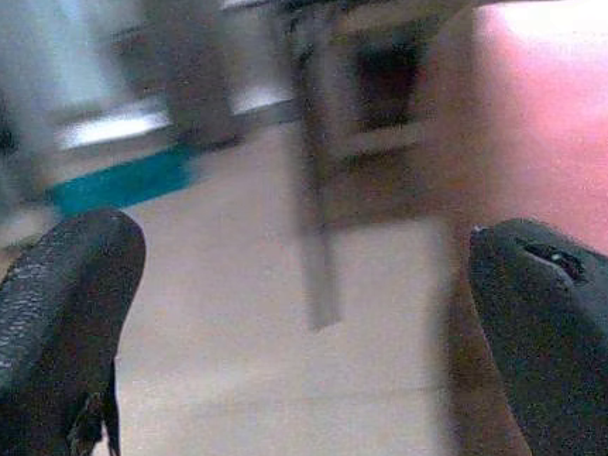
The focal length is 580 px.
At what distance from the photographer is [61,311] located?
0.067 m

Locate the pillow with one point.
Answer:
(596, 103)

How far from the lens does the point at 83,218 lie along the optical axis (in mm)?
93

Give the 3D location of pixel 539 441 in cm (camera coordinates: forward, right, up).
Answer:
(8.5, 3.3, -3.0)

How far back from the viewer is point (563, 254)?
3.23 inches

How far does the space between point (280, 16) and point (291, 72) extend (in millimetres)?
91

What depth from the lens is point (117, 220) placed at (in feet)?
0.311

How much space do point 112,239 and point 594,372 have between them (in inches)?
2.65

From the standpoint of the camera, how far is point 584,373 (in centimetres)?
7.2

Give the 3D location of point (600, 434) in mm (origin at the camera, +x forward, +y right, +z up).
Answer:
(70, 34, -24)

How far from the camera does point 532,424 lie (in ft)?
0.283

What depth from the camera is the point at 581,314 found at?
0.241ft

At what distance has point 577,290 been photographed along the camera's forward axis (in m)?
0.076
